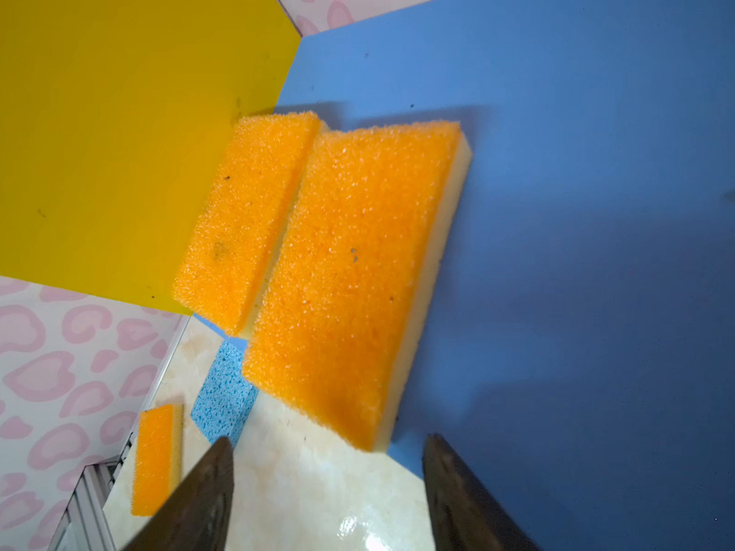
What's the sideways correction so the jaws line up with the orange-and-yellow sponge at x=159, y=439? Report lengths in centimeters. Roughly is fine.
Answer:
21 centimeters to the left.
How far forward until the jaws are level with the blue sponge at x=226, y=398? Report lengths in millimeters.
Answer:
197 millimeters.
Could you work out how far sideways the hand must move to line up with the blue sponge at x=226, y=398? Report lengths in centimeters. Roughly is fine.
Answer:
11 centimeters to the left.
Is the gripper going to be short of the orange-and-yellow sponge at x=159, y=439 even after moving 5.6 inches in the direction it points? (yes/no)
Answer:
Yes.
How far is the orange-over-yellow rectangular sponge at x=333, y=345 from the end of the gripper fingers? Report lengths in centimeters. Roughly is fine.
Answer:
4 centimeters.
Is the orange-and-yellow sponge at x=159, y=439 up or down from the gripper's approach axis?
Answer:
Down.
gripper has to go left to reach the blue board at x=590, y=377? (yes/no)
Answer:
No.
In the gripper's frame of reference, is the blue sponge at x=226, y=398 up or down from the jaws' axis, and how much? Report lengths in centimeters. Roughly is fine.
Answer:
19 centimeters down.
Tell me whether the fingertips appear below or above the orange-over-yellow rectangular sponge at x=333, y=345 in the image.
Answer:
Below.
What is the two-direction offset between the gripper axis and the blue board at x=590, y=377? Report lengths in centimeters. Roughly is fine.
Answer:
8 centimeters to the right, then 2 centimeters up.
